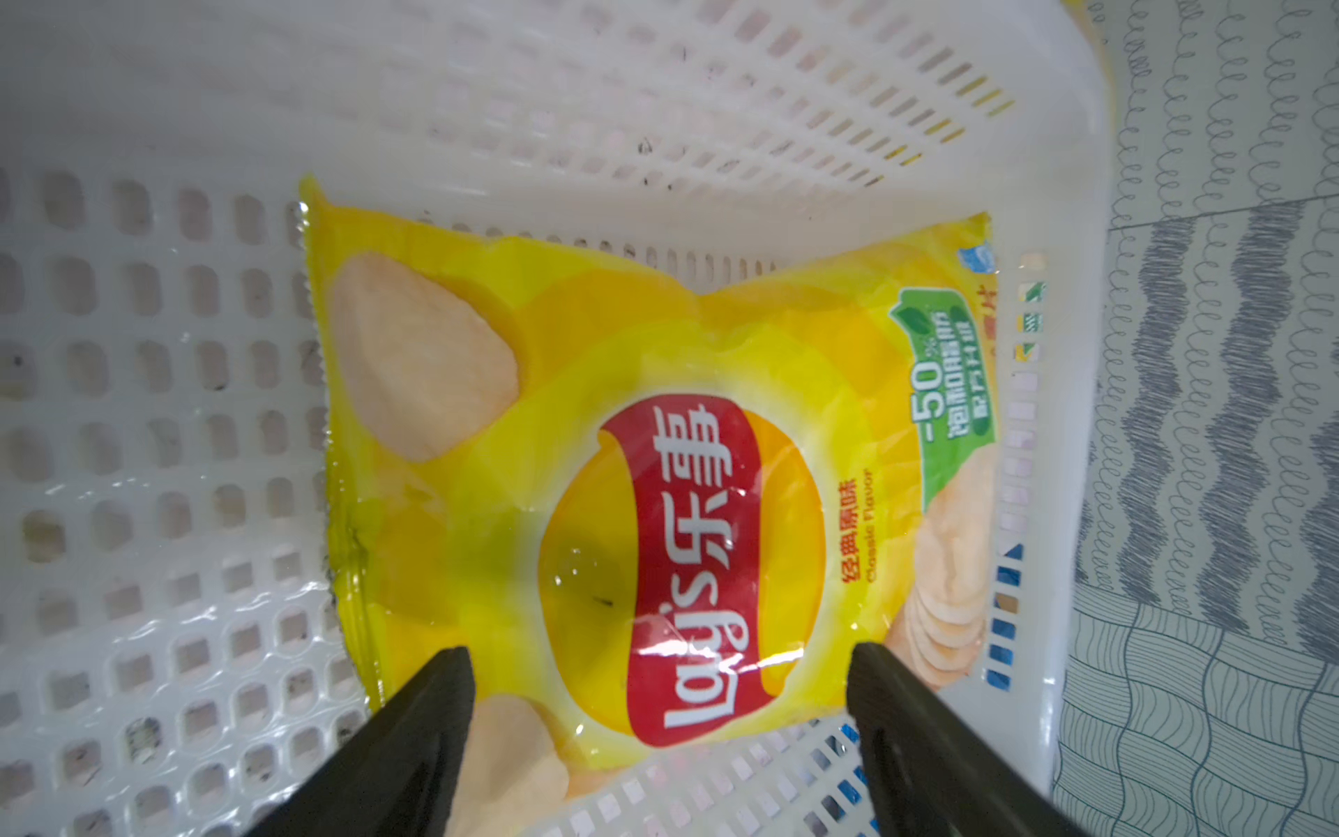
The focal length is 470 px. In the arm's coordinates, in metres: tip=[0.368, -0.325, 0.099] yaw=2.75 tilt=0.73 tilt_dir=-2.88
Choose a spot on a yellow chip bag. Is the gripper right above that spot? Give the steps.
Yellow chip bag: pixel (657, 489)
Going straight down, the gripper lands at: (638, 654)
Gap right in the picture ≈ 0.005 m
Gap up in the picture ≈ 0.033 m
Picture right, in the arm's axes = (cos(yaw), sin(yaw)) = (cos(2.75), sin(2.75)) = (-0.924, 0.382)
Picture up, in the arm's axes = (-sin(yaw), cos(yaw)) = (-0.382, -0.924)
Move = gap right * picture right + gap up * picture up = 0.005 * (-0.924, 0.382) + 0.033 * (-0.382, -0.924) = (-0.017, -0.029) m
Target = tip + move = (0.368, -0.325) + (-0.017, -0.029) = (0.351, -0.354) m
Length of the move = sqrt((-0.017)^2 + (-0.029)^2) = 0.034 m
Lined up (within 0.02 m)? 0.034 >= 0.02, so no
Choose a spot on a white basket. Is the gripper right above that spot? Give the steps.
White basket: pixel (690, 134)
Going straight down, the gripper lands at: (638, 654)
Gap right in the picture ≈ 0.033 m
Gap up in the picture ≈ 0.122 m
Picture right, in the arm's axes = (cos(yaw), sin(yaw)) = (cos(2.75), sin(2.75)) = (-0.924, 0.382)
Picture up, in the arm's axes = (-sin(yaw), cos(yaw)) = (-0.382, -0.924)
Move = gap right * picture right + gap up * picture up = 0.033 * (-0.924, 0.382) + 0.122 * (-0.382, -0.924) = (-0.077, -0.100) m
Target = tip + move = (0.368, -0.325) + (-0.077, -0.100) = (0.291, -0.425) m
Length of the move = sqrt((-0.077)^2 + (-0.100)^2) = 0.126 m
Lined up (within 0.02 m)? 0.126 >= 0.02, so no
